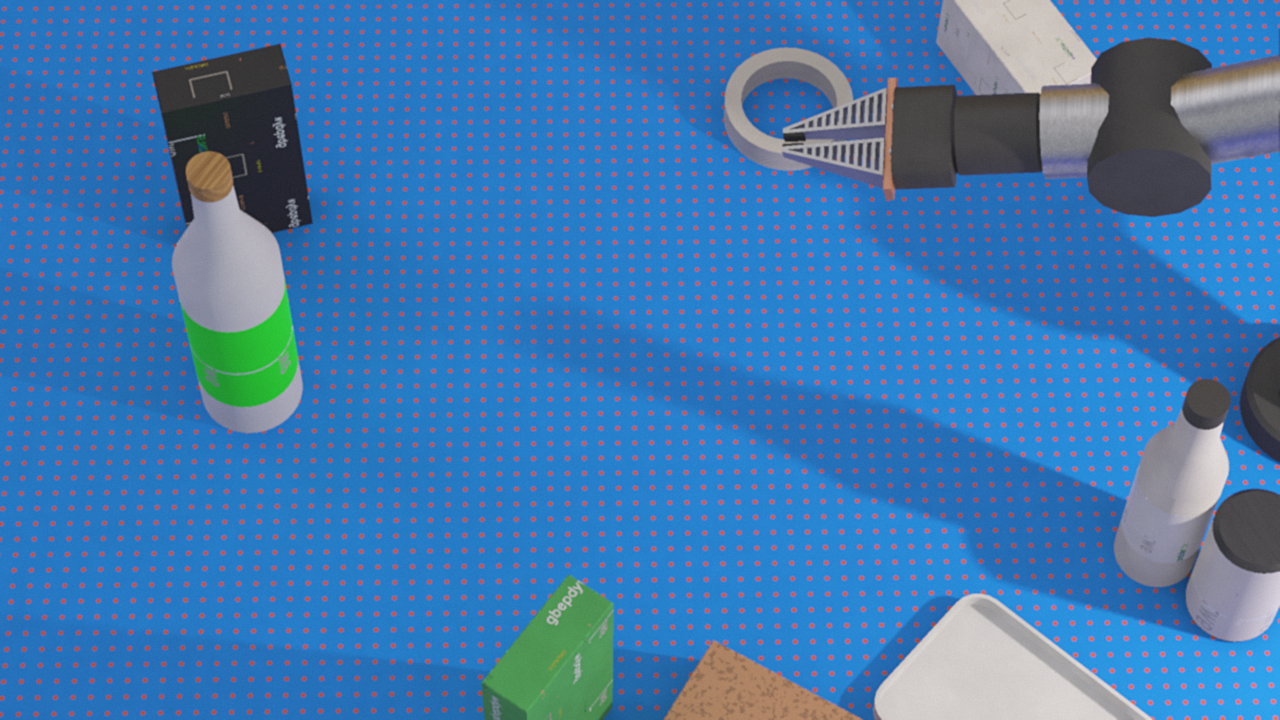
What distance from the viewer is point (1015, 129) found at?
79.70 inches

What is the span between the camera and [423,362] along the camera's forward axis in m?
2.338

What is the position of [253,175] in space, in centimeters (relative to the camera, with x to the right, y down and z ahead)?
(-29.2, -13.9, 231.9)

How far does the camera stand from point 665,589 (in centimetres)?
224.6

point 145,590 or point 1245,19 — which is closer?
point 145,590

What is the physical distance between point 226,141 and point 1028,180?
632 mm

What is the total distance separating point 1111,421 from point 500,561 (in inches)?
18.65

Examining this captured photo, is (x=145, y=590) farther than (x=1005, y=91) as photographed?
No

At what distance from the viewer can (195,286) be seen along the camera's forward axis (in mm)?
2141

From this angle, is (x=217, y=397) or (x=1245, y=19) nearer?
(x=217, y=397)

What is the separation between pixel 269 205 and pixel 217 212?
277 mm

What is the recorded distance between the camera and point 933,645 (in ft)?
7.294

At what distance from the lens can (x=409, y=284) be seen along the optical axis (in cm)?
237.3

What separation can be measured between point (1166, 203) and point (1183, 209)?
0.013 meters

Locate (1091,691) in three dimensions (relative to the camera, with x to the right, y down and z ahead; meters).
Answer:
(0.324, 0.238, 2.207)

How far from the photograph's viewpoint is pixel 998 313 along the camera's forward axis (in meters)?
2.366

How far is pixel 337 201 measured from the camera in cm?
240.9
